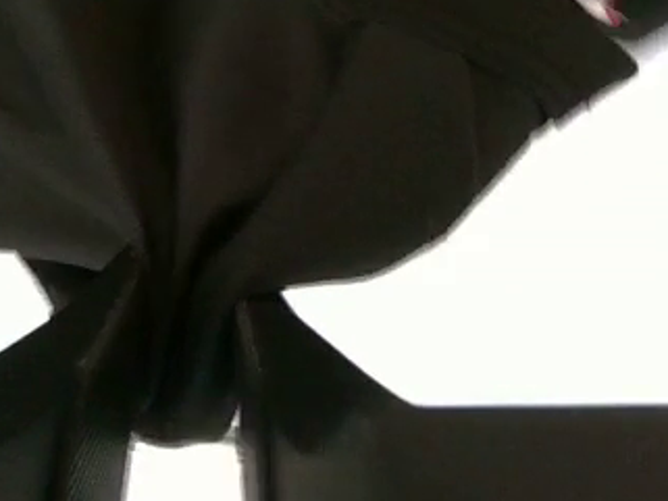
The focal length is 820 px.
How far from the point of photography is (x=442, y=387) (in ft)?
1.24

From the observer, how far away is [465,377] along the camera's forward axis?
36.9cm

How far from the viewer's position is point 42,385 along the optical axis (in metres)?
0.08

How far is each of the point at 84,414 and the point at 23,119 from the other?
0.435 ft

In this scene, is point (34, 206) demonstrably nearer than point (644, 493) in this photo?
No

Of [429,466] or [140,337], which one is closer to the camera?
[429,466]

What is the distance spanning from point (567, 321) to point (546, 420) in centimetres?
31.0

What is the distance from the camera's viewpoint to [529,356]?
1.159 ft

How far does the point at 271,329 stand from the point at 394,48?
10.3cm

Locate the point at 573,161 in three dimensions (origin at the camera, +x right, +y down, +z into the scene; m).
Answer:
(0.077, -0.030, 0.275)

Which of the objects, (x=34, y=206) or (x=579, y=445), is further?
(x=34, y=206)

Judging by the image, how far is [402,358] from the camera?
365 mm

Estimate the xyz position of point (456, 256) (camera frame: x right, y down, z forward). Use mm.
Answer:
(45, 2, 315)

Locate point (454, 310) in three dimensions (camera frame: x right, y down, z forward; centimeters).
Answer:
(4.7, 2.3, 33.8)

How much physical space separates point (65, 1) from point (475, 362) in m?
0.24

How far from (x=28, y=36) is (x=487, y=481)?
185 millimetres

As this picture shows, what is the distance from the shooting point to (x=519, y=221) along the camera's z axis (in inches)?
11.72

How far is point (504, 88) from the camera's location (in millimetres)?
192

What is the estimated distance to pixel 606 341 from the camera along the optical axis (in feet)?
1.11

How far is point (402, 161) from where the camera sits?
0.585ft

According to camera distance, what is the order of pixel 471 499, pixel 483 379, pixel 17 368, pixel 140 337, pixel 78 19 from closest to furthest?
pixel 471 499
pixel 17 368
pixel 140 337
pixel 78 19
pixel 483 379

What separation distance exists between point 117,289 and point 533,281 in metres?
0.23

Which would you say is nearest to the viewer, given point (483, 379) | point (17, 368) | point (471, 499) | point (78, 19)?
point (471, 499)
